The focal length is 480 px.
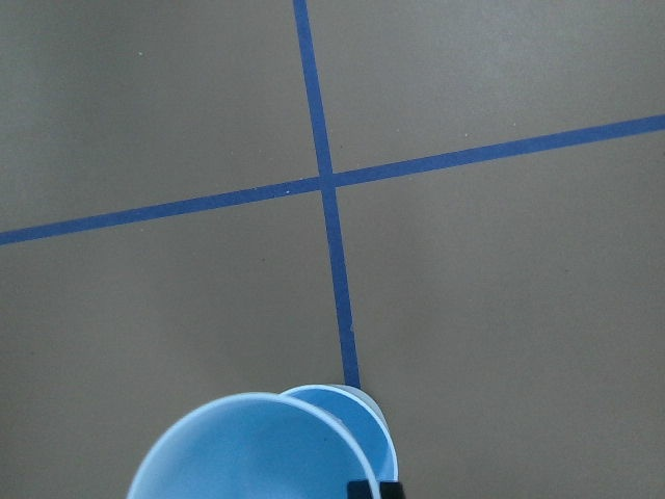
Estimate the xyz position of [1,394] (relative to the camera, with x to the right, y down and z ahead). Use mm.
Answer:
(-243, 108, 350)

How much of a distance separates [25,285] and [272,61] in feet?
0.820

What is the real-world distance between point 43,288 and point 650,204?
1.392ft

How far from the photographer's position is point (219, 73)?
0.360 meters

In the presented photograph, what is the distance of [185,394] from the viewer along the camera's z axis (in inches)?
12.97

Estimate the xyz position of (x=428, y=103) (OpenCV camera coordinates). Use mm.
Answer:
(66, -100, 332)

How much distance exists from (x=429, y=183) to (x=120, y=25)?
0.276 m

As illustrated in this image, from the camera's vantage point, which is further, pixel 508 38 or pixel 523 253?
pixel 508 38

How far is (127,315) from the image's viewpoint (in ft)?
1.129

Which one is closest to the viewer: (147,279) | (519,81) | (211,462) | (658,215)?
(211,462)

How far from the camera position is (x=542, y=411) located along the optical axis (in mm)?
294

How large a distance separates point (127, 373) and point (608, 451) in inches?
12.44

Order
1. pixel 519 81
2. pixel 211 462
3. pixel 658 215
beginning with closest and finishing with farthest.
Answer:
pixel 211 462 → pixel 658 215 → pixel 519 81

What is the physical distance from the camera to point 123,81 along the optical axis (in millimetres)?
372

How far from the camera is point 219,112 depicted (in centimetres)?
35.6

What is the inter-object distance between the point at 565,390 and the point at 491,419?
0.048 meters

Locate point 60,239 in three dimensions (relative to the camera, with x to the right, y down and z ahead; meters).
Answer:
(-0.205, -0.006, 0.361)

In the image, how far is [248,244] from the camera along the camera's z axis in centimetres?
33.8

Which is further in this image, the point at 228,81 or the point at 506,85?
the point at 228,81

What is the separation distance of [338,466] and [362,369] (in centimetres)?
10.4

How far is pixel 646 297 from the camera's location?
29.4 cm

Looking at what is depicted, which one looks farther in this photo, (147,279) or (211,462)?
(147,279)

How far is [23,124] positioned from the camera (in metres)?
0.380
